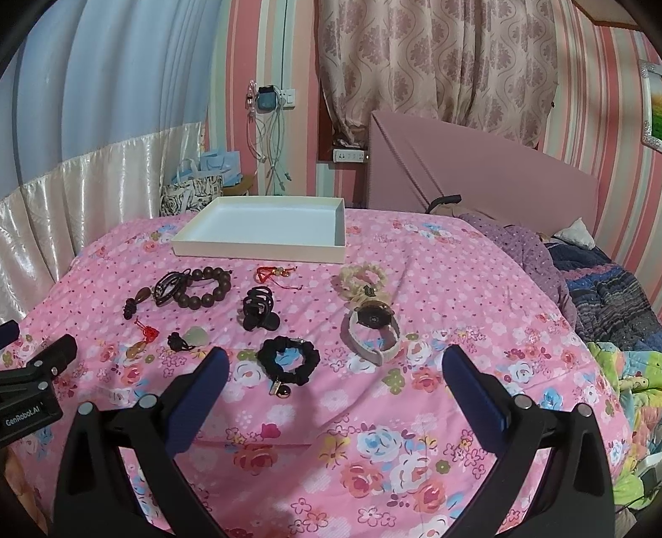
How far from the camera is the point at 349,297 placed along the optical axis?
36.2 centimetres

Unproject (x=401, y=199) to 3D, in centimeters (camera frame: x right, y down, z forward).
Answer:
(32.6, -32.3, 114.2)

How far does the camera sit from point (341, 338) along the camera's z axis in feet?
0.989

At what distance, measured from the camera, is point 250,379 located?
243mm

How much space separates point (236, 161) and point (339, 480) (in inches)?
49.02

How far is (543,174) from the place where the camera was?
1125 millimetres

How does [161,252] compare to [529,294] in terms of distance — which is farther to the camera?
[161,252]

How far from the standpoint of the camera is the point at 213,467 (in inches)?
6.15

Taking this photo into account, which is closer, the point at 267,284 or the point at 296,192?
the point at 267,284

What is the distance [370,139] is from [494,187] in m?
0.726

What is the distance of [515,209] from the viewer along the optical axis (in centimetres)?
120.1

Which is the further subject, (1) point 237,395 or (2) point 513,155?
(2) point 513,155

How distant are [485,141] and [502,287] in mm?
1098

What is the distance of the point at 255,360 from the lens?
265 mm

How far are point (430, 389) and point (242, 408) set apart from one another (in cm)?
19.0

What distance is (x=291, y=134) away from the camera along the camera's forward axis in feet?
3.565

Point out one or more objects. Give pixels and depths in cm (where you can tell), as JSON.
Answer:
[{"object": "black scrunchie", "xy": [286, 358], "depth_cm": 27.1}, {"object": "cream scrunchie", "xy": [360, 280], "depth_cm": 37.6}, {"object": "pink headboard", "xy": [481, 175], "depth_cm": 111.6}, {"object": "brown bead bracelet", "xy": [208, 286]}, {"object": "pale jade pendant", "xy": [194, 336], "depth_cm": 27.8}, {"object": "watch", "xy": [370, 332], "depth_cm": 31.2}]

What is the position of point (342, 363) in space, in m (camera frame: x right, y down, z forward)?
(0.012, 0.102, 0.270)
